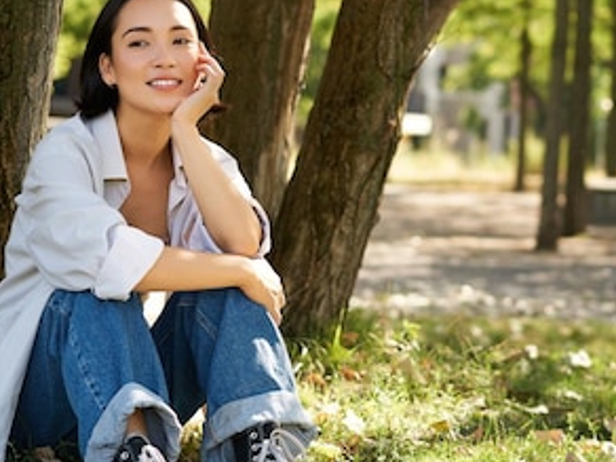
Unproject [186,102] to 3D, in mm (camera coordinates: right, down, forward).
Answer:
(-355, -378, 4720)

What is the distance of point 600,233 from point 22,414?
17584mm

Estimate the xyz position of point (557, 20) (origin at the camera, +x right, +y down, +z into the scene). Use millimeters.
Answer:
(2765, -2340, 17457)

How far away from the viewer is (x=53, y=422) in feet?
15.5

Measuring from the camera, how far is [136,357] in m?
4.37

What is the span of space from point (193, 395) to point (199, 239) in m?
0.47

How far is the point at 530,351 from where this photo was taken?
28.1ft

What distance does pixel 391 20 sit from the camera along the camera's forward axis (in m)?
6.93

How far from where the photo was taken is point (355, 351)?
714cm

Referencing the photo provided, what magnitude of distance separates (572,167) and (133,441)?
16.2 meters

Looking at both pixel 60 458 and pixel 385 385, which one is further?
pixel 385 385

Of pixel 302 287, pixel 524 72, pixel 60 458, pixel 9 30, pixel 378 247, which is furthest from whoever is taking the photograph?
pixel 524 72

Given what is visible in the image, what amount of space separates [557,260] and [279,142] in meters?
10.2

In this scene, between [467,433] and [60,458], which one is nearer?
[60,458]

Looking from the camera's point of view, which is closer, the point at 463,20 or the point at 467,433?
the point at 467,433

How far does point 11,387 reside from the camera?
456 centimetres

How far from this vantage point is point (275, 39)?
7.07 metres

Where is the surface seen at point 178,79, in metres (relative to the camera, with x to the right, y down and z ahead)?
(-0.39, -0.46, 4.83)

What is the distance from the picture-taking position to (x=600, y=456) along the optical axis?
574cm

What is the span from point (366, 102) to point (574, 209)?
14.0 m

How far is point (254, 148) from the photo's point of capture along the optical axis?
282 inches

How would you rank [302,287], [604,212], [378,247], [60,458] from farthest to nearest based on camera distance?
[604,212], [378,247], [302,287], [60,458]

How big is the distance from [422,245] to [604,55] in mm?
20788
